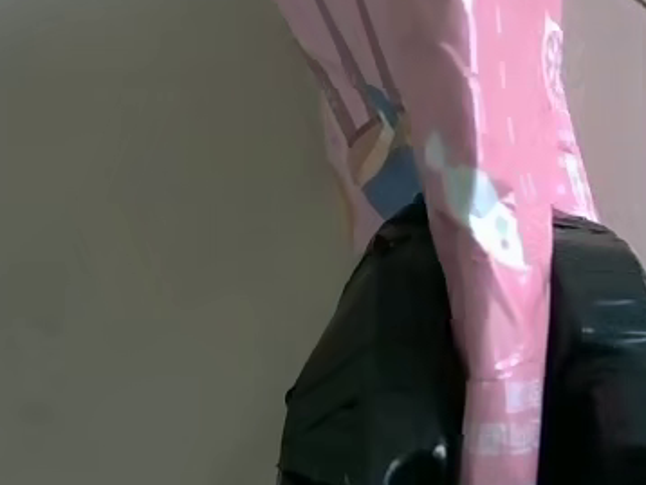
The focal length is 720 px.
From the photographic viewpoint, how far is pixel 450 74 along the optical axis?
5.9cm

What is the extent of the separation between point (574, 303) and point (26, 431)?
0.105 metres

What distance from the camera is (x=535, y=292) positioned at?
0.195 ft

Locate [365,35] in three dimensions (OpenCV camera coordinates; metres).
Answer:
(0.006, -0.027, 0.092)

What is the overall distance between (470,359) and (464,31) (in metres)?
0.027

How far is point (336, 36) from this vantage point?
10.5cm

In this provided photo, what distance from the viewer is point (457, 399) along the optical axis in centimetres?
5.7

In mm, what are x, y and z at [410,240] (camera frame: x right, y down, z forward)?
(8, 0, 68)

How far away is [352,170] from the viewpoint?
4.45 inches

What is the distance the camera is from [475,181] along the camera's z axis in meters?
0.059

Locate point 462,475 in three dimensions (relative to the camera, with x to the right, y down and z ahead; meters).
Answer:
(0.011, 0.018, 0.057)

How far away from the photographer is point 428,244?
6.7 centimetres

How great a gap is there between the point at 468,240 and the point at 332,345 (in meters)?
0.014

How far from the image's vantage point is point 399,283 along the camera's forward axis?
0.063 metres

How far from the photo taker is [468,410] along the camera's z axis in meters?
0.058
